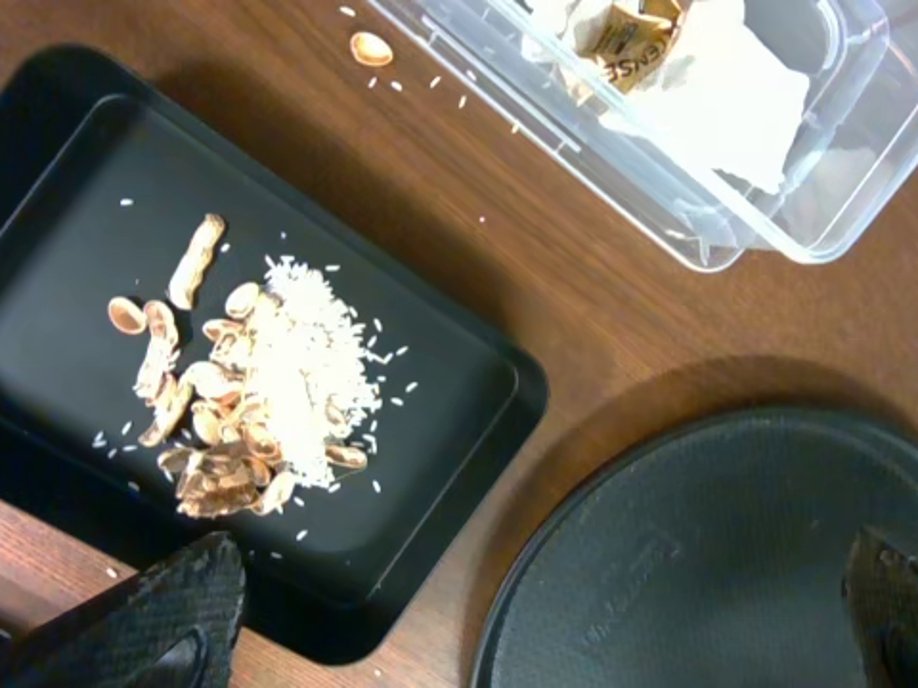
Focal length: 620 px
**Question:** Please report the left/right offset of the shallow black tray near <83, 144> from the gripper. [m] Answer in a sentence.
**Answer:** Relative to the jaws, the side-to-side position of the shallow black tray near <83, 144> is 0.224 m to the left.

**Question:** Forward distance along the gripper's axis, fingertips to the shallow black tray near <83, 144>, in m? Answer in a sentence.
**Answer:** The approach depth from the fingertips to the shallow black tray near <83, 144> is about 0.235 m.

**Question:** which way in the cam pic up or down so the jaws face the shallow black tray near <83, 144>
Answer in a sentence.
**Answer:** Seen from the hand camera, aiming at the shallow black tray near <83, 144> calls for a shift up.

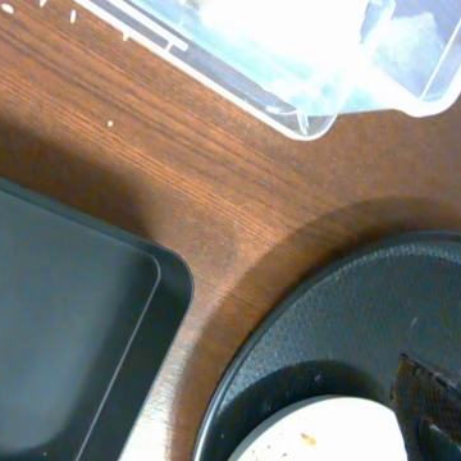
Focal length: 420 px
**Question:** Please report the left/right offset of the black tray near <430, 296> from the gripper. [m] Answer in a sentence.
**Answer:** Relative to the jaws, the side-to-side position of the black tray near <430, 296> is 0.193 m to the right.

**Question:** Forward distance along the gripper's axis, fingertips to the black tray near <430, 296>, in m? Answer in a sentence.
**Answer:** The approach depth from the fingertips to the black tray near <430, 296> is about 0.209 m.

